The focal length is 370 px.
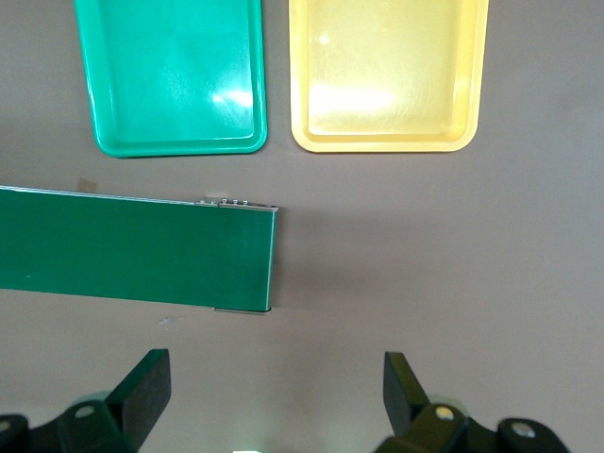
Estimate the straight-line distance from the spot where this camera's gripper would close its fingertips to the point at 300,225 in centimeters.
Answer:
41.7

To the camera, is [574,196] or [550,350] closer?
[574,196]

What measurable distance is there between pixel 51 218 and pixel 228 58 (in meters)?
0.337

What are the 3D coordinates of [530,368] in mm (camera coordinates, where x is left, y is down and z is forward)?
(-392, 243, 625)

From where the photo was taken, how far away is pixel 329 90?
53.1 centimetres

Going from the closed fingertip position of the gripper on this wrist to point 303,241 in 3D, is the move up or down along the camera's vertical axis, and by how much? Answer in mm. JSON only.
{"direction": "up", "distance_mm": 39}

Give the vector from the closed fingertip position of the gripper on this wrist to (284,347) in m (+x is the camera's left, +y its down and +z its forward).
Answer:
(0.023, 0.145, 0.459)

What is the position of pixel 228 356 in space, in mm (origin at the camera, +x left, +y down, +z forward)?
(130, 221, 628)

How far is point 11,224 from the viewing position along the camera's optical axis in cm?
50.9

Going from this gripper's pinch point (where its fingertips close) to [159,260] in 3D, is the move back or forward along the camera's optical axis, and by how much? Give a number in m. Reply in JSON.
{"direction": "forward", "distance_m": 0.356}

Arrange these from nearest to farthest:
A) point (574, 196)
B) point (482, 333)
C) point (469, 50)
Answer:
point (469, 50) < point (574, 196) < point (482, 333)

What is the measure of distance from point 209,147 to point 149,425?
17.82 inches

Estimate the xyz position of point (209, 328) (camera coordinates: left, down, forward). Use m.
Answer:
(0.162, 0.171, 0.617)

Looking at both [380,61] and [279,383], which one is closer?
[380,61]

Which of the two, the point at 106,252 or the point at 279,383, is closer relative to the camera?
the point at 106,252

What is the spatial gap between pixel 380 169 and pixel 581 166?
307 mm

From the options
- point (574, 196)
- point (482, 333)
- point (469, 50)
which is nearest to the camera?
point (469, 50)

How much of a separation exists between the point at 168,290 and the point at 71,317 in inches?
8.93

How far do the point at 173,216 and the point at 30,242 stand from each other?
210 mm

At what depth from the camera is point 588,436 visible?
653 mm

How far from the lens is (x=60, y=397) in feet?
2.131

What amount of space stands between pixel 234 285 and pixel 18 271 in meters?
0.313

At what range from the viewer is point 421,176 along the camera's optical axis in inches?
21.91

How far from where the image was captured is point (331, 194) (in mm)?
565

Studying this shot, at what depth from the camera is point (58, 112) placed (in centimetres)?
54.4

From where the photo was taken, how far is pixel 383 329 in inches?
24.14

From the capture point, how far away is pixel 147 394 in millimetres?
128
